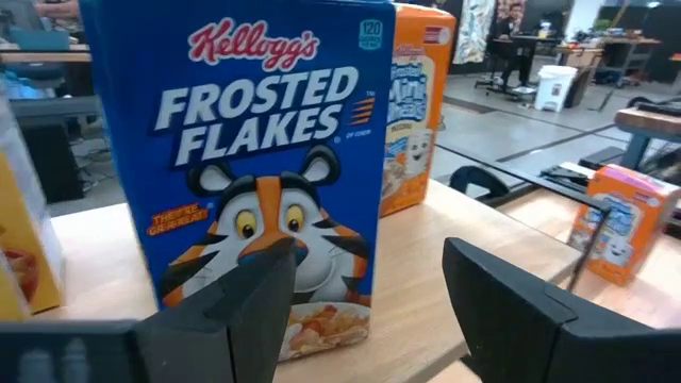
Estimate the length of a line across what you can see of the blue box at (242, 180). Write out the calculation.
True size ≈ 7.0 cm
Edge pixels: (121, 180), (381, 180)
Apparent size = 381 − 121 = 260 px
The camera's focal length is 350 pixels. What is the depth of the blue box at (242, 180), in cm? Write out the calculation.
Depth = focal length × true size ÷ apparent size = 350 × 7.0 ÷ 260 = 9.4 cm
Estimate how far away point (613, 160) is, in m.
1.863
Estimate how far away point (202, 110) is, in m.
0.078
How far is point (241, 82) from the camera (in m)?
0.079
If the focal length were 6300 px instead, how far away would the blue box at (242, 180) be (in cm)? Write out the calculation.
Depth = focal length × true size ÷ apparent size = 6300 × 7.0 ÷ 260 = 169.6 cm
